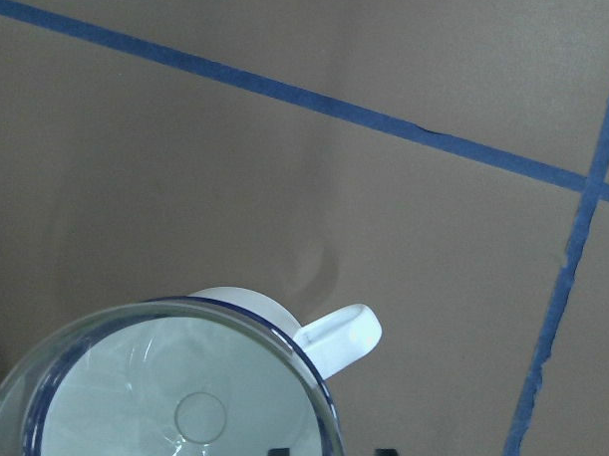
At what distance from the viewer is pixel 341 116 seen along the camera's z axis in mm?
255

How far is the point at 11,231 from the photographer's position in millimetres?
256

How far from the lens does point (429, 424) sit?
253 millimetres

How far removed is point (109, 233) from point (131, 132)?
57 millimetres

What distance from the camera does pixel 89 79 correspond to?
0.256m

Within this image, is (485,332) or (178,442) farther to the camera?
(485,332)

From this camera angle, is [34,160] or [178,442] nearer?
[178,442]

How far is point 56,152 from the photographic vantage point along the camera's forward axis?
0.256 m

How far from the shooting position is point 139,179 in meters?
0.256

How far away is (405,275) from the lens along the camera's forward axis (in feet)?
0.834

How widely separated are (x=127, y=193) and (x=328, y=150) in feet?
0.374

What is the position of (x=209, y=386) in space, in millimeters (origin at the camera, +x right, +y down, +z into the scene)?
(-40, 68, 198)

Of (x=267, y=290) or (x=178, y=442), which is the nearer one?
(x=178, y=442)

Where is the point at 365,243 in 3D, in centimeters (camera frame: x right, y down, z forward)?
(3.3, 0.8, 25.4)

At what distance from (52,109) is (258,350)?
0.181m

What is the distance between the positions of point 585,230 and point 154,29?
0.262 meters

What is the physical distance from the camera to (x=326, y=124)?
10.04 inches

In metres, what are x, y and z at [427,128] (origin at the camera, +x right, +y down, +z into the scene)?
(0.067, -0.054, 0.255)

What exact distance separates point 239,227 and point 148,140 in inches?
2.76

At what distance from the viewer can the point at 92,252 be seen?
25.5 centimetres

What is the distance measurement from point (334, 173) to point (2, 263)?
0.191 metres
